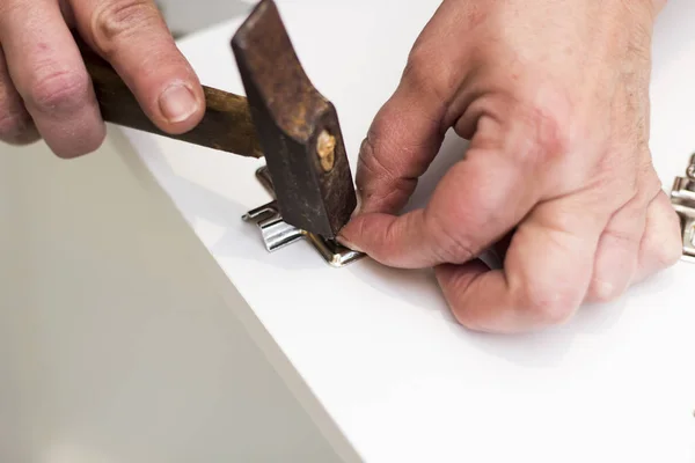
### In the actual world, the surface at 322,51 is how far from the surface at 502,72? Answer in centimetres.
I'd say 13.2 centimetres.

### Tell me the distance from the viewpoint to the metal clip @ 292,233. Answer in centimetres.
Roughly 40.9 centimetres from the viewpoint.

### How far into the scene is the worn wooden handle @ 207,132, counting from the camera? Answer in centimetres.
About 39.3 centimetres from the camera.

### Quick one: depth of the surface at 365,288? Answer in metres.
0.394 metres or so.

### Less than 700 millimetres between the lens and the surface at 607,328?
Yes

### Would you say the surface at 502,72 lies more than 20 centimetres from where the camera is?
Yes

